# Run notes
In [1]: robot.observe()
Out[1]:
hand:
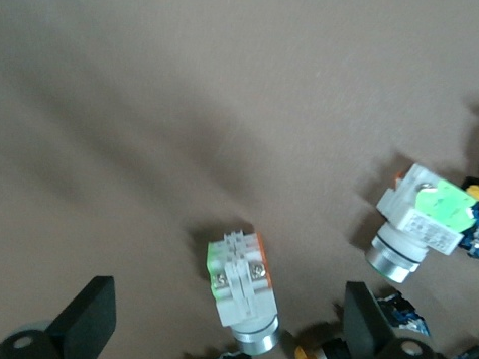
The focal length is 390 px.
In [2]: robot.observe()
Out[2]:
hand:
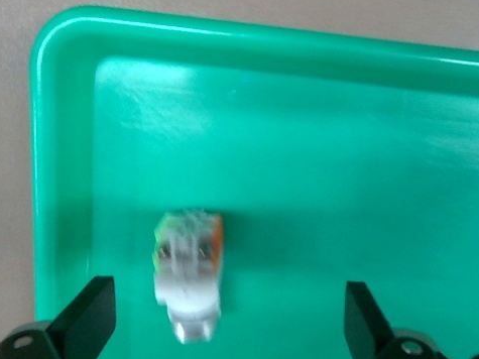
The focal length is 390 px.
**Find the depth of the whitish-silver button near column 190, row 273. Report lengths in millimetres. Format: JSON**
{"answer_mm": 185}

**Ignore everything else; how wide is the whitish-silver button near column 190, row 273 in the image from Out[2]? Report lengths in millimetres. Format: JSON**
{"answer_mm": 32}

